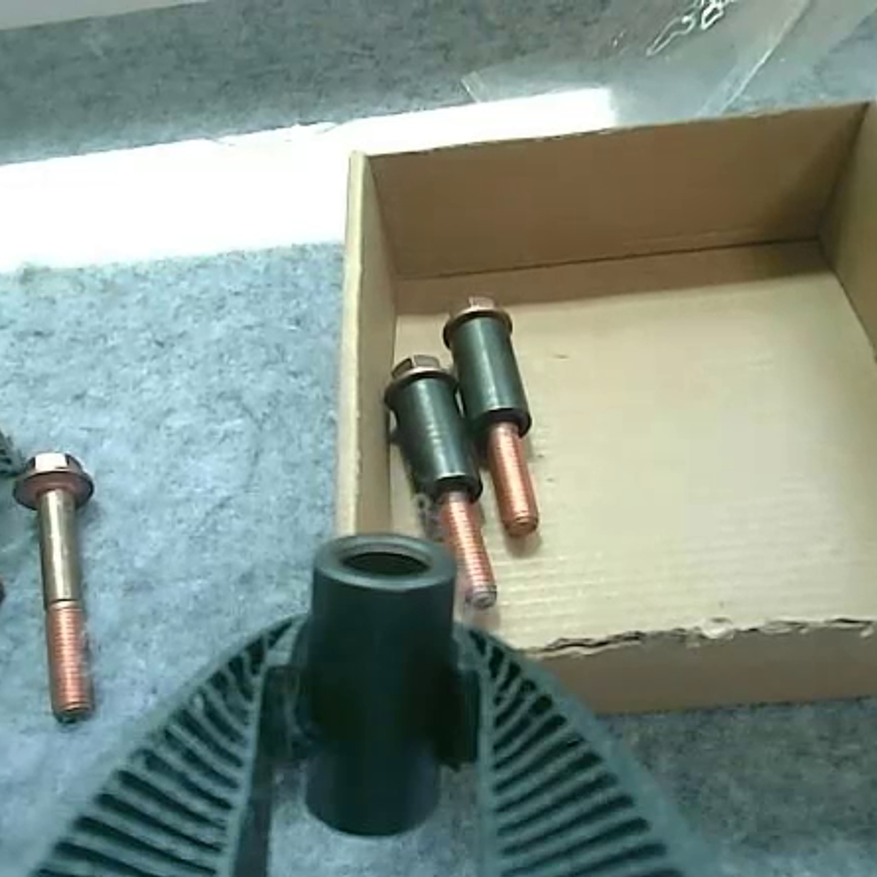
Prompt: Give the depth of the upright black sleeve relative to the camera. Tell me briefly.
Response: From where the picture was taken, the upright black sleeve is about 0.116 m away.

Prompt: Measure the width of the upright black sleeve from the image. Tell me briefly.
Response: The real width of the upright black sleeve is roughly 0.025 m.

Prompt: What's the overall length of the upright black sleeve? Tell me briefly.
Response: The estimated length of the upright black sleeve is 0.041 m.

